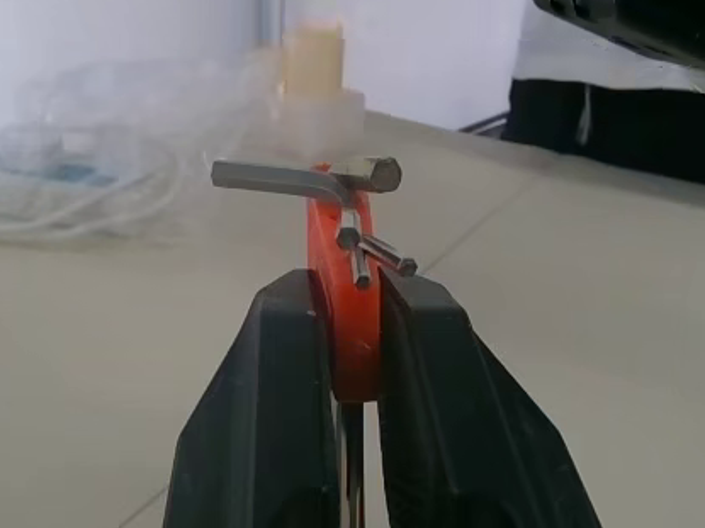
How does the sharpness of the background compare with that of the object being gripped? The background is noticeably blurrier than the gripped object, especially around the plastic packaging on the left.
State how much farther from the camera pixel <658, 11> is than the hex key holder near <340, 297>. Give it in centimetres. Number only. 2.5
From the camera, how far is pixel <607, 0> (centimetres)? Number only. 10.9
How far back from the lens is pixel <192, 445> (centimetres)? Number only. 6.6
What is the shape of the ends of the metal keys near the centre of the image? The visible ends of the metal keys are hexagonal.
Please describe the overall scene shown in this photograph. A pair of dark gripper fingers holds a red holder containing several metal hex keys. Behind it is a pale, tiled-looking surface with clear plastic packaging and a white cable on the left. A dark object is partly visible at the upper right corner, with more black and white material behind it.
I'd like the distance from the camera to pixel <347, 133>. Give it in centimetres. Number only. 71.4
